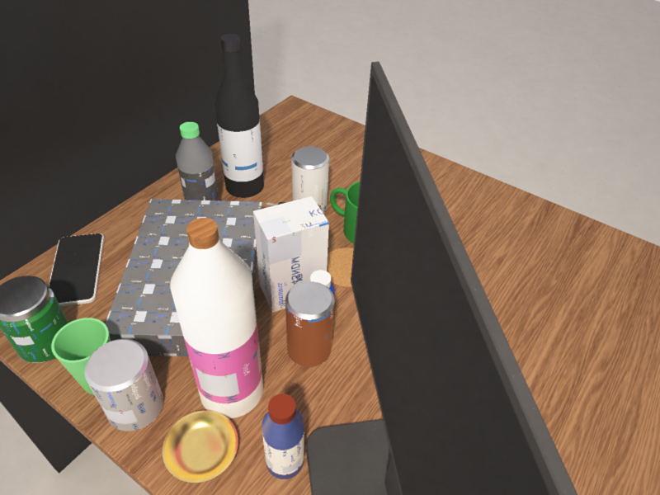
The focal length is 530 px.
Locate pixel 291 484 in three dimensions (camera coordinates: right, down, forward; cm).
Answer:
(-4.7, 29.4, 66.1)

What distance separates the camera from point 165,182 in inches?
41.94

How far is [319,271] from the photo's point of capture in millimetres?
792

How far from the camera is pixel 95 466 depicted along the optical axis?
1.455 m

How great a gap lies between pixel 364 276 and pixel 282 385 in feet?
0.768

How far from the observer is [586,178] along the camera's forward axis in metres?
2.448

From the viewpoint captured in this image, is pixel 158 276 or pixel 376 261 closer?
pixel 376 261

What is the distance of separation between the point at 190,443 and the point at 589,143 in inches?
100.96

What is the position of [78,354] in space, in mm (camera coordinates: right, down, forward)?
(-344, 146, 731)

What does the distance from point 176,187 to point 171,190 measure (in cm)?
1.3

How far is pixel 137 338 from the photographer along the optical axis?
75.3 centimetres

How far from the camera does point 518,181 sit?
7.930ft

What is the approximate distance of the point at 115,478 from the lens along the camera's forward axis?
56.47 inches

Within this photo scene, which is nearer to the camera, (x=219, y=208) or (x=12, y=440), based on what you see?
(x=219, y=208)

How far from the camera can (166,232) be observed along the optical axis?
891 mm

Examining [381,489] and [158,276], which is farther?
[158,276]

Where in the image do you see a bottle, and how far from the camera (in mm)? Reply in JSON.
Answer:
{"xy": [195, 165], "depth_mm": 902}

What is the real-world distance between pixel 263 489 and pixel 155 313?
29.0 cm

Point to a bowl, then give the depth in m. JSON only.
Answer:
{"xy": [200, 446], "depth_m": 0.687}
